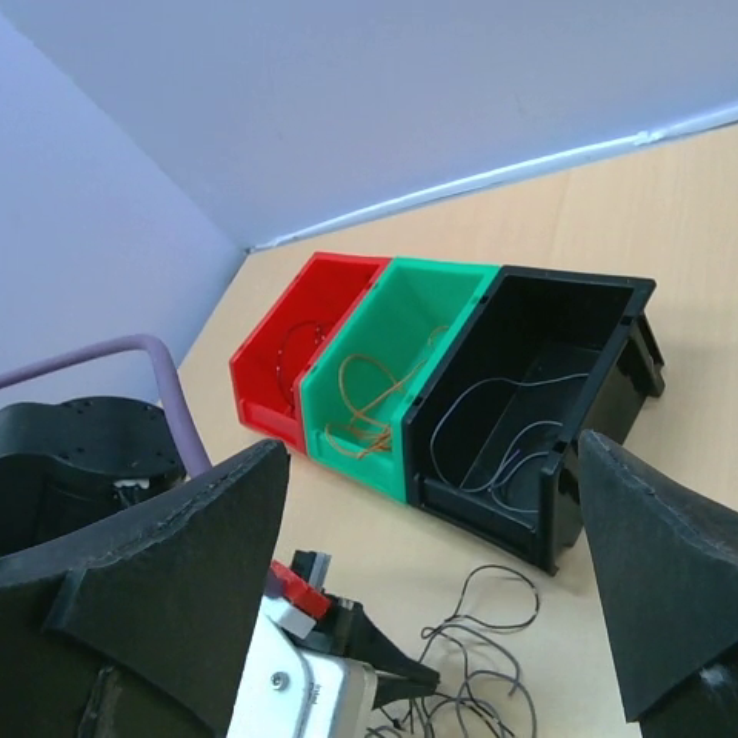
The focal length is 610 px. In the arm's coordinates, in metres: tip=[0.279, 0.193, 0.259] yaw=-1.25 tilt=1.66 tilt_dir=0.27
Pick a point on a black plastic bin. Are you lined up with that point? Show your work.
Black plastic bin: at (543, 326)
Going straight down, the gripper lands at: (687, 713)
Error right in the picture ≈ -0.025 m
Error up in the picture ≈ 0.264 m
Picture right, in the arm's axes = (cos(yaw), sin(yaw)) = (cos(-1.25), sin(-1.25)) = (0.315, -0.949)
Picture up, in the arm's axes = (-sin(yaw), cos(yaw)) = (0.949, 0.315)
Move = error right × picture right + error up × picture up = -0.025 × (0.315, -0.949) + 0.264 × (0.949, 0.315) = (0.243, 0.107) m
New position = tip + move = (0.279, 0.193) + (0.243, 0.107) = (0.522, 0.300) m
Length of the move = √(0.243² + 0.107²) = 0.266 m
Lined up (within 0.02 m)? 0.266 ≥ 0.02, so no
